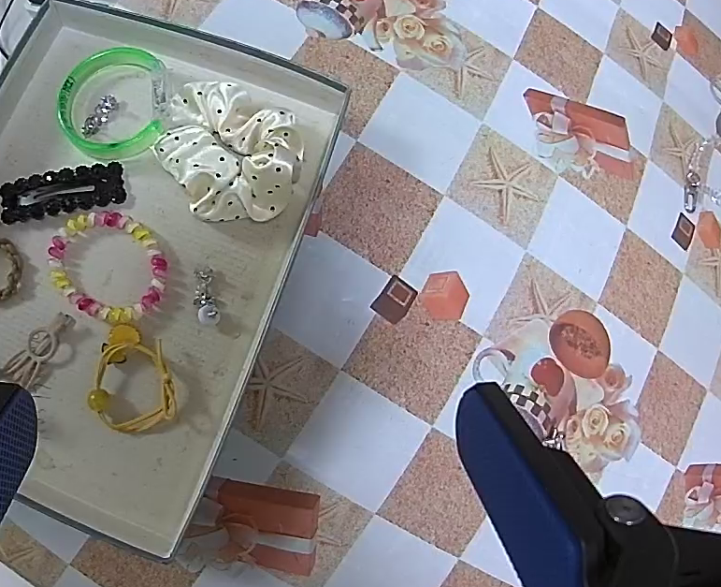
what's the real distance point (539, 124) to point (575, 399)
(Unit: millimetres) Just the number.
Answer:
190
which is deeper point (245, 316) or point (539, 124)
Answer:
point (539, 124)
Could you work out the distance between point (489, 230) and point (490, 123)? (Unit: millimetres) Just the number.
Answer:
77
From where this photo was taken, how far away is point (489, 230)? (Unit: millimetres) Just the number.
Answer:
369
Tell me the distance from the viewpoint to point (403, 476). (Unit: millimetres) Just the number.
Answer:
336
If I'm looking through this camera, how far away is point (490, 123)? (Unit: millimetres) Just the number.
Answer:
382
